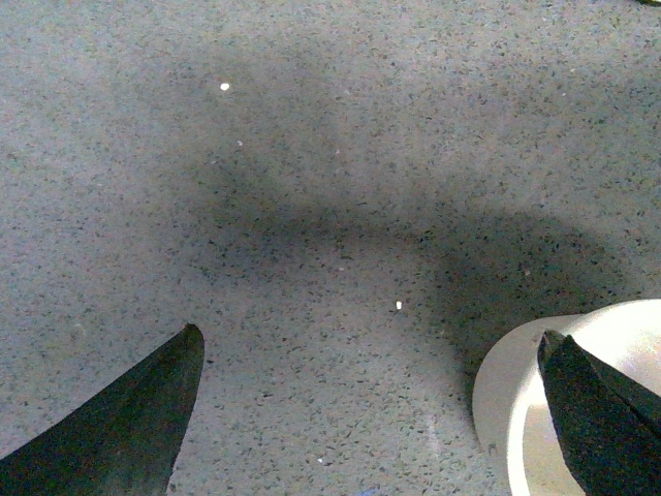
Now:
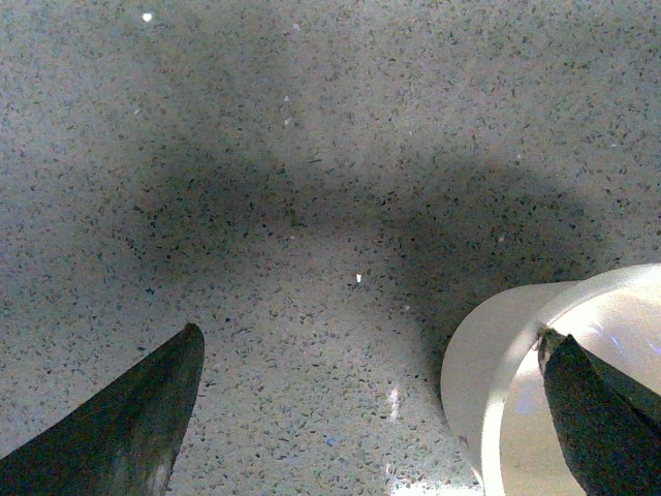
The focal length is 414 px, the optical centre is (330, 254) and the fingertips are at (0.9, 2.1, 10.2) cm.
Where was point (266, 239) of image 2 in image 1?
[319, 270]
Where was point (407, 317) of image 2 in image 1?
[442, 341]
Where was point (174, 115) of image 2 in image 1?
[243, 165]
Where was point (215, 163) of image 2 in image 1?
[276, 205]
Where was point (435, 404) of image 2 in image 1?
[467, 421]
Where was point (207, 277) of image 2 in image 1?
[267, 302]
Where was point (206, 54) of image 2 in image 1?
[271, 115]
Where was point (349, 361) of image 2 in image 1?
[390, 379]
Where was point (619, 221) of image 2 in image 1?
[638, 258]
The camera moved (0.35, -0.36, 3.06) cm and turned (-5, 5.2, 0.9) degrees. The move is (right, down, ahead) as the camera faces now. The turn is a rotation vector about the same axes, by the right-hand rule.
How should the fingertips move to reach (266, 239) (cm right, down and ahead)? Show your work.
Same point in image 1: (319, 270)
Lens distortion: small
Corrected for the turn = (319, 270) rotated by (5, -5.2, -0.9) degrees = (281, 234)
Shift in x = 281 - 266 = 15 px
Pixels from centre = 281 - 330 = -49 px
Depth = (focal length * move right - pixels from centre * move ahead) / shift = (414 * 0.35 - (-49) * 3.06) / 15 = (144.9 - (-149.94)) / 15 = 294.84 / 15 = 19.7 cm
Right of the camera = (x - centre x) * depth / focal length = (266 - 330) * 19.7 / 414 = -3.0 cm
Down from the camera = (y - centre y) * depth / focal length = (239 - 254) * 19.7 / 414 = -0.7 cm
Offset = (right, down, depth) - fingertips = (-3.0, -0.7, 19.7) - (0.9, 2.1, 10.2) = (-3.9, -2.8, 9.5) cm
Between the fingers? no
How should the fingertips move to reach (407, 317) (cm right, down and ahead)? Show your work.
Same point in image 1: (442, 341)
Lens distortion: small
Corrected for the turn = (442, 341) rotated by (5, -5.2, -0.9) degrees = (402, 301)
Shift in y = 301 - 317 = -16 px
Pixels from centre = 301 - 254 = 47 px
Depth = (focal length * move down - pixels from centre * move ahead) / shift = (414 * (-0.36) - 47 * 3.06) / (-16) = (-149.04 - 143.82) / (-16) = -292.86 / (-16) = 18.3 cm
Right of the camera = (x - centre x) * depth / focal length = (407 - 330) * 18.3 / 414 = 3.4 cm
Down from the camera = (y - centre y) * depth / focal length = (317 - 254) * 18.3 / 414 = 2.8 cm
Offset = (right, down, depth) - fingertips = (3.4, 2.8, 18.3) - (0.9, 2.1, 10.2) = (2.5, 0.7, 8.1) cm
Between the fingers? no
